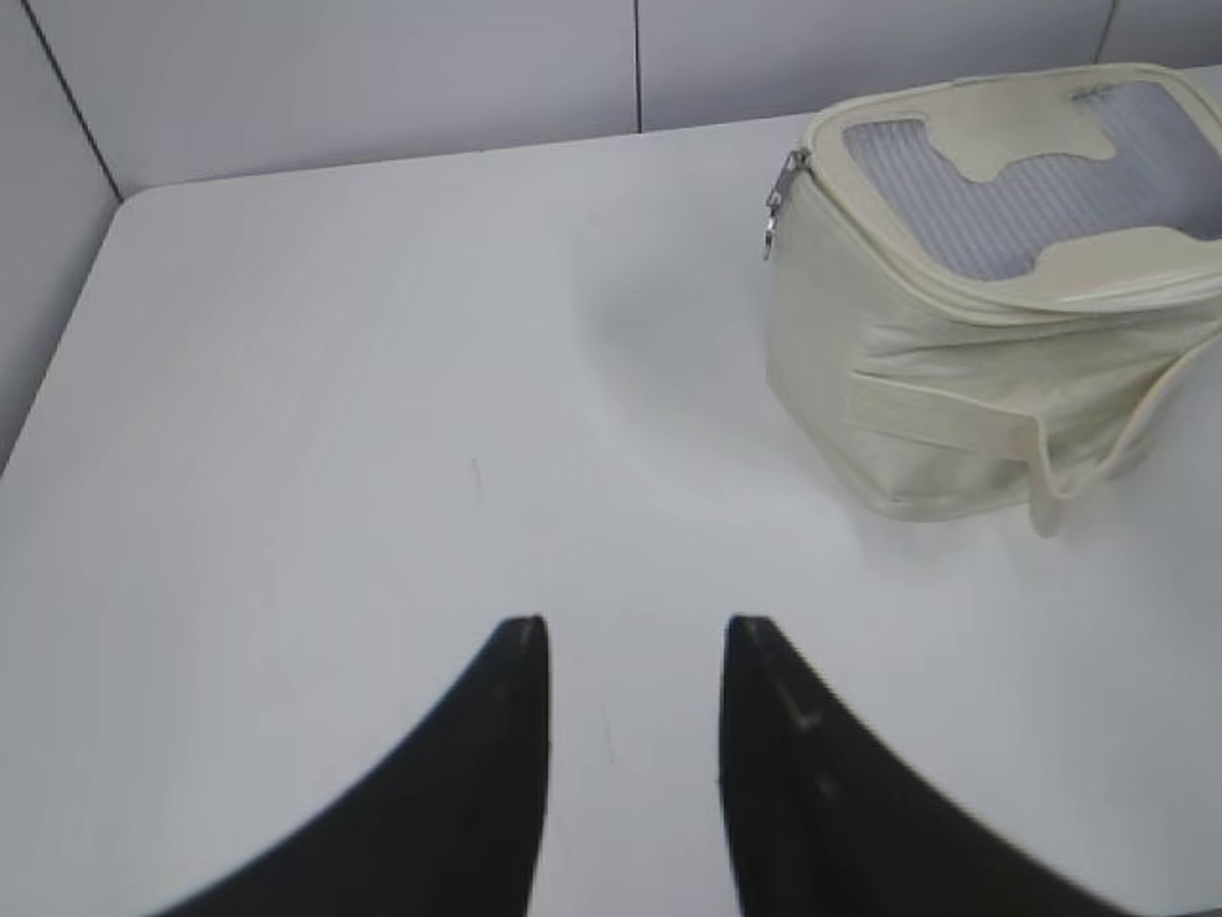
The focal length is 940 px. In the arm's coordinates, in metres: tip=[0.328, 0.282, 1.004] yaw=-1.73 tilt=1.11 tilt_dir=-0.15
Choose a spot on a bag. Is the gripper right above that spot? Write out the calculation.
Bag: pixel (993, 308)
Going straight down, the gripper lands: below the picture
Error right in the picture ≈ 0.135 m
Error up in the picture ≈ 0.213 m
Picture right, in the arm's axes = (cos(yaw), sin(yaw)) = (cos(-1.73), sin(-1.73)) = (-0.159, -0.987)
Picture up, in the arm's axes = (-sin(yaw), cos(yaw)) = (0.987, -0.159)
Move = error right * picture right + error up * picture up = 0.135 * (-0.159, -0.987) + 0.213 * (0.987, -0.159) = (0.189, -0.167) m
Goal = tip + move = (0.328, 0.282) + (0.189, -0.167) = (0.517, 0.115) m
Distance to move = sqrt(0.189^2 + (-0.167)^2) = 0.252 m
Lined up (within 0.02 m)? 0.252 >= 0.02, so no
